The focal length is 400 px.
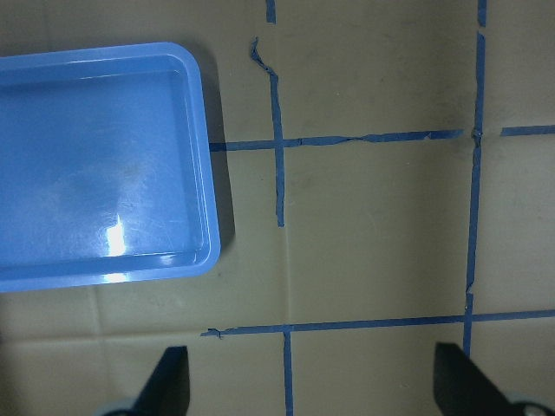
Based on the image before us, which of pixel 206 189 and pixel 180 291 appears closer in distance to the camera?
pixel 206 189

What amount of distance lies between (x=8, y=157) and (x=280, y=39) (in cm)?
35.1

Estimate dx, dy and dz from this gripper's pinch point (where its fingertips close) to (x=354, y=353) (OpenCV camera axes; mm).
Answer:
(88, 135, 375)

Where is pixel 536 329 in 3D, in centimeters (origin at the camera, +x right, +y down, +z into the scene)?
(34.0, 16.1, 53.0)

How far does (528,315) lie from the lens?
0.53m

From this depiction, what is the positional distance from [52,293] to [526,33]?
2.144 feet

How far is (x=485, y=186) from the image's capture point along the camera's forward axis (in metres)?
0.49

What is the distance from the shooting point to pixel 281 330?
528 mm

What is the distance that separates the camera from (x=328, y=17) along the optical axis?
451 millimetres

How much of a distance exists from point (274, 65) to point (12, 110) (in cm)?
31.1

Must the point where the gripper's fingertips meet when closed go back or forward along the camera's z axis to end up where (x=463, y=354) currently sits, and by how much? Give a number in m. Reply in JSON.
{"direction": "back", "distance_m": 0.027}

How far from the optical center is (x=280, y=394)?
0.55 meters

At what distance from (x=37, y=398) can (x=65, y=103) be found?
0.40m

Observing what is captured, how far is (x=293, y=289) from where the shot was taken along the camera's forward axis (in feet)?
1.69

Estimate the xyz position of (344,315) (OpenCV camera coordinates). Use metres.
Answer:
(0.085, 0.140, 0.524)

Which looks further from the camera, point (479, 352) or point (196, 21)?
point (479, 352)

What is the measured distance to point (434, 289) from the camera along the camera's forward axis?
0.52 meters

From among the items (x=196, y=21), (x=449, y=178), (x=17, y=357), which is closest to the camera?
(x=196, y=21)

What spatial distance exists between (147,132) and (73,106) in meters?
0.09

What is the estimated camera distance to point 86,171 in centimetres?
48.4

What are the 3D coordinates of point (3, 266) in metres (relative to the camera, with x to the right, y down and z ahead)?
(-0.349, 0.074, 0.508)

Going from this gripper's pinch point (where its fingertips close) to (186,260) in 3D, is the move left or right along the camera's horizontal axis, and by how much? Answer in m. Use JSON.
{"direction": "left", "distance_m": 0.124}

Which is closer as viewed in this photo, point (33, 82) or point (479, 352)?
point (33, 82)

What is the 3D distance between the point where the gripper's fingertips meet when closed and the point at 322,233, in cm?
34.5

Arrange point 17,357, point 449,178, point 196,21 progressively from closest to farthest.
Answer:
point 196,21, point 449,178, point 17,357

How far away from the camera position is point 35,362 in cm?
53.7

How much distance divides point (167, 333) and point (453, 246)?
38.4 centimetres
